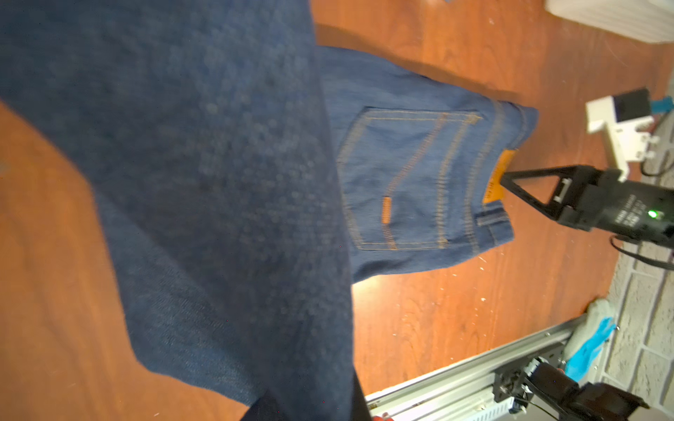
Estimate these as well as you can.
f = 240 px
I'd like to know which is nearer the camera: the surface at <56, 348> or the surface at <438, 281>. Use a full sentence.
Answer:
From the camera's viewpoint, the closer of the surface at <56, 348> and the surface at <438, 281> is the surface at <56, 348>.
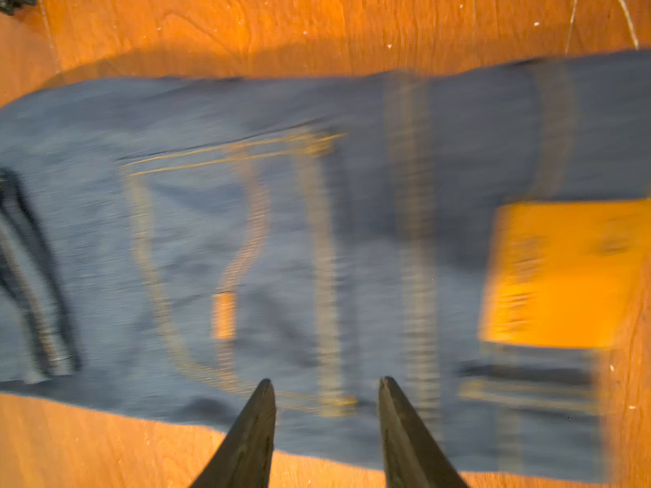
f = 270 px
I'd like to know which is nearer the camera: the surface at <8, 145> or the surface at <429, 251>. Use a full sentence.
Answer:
From the camera's viewpoint, the closer of the surface at <8, 145> and the surface at <429, 251> is the surface at <429, 251>.
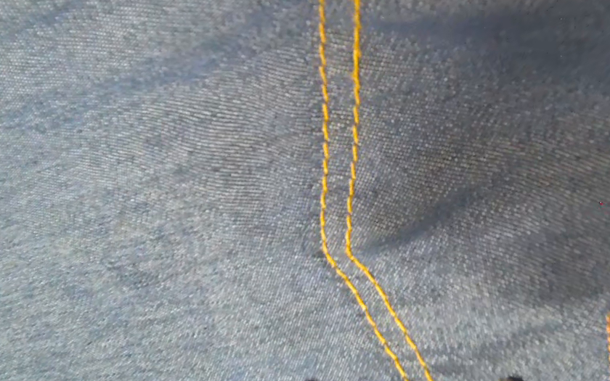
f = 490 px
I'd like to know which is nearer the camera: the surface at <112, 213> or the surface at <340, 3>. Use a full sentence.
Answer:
From the camera's viewpoint, the closer of the surface at <112, 213> and the surface at <340, 3> is the surface at <340, 3>.
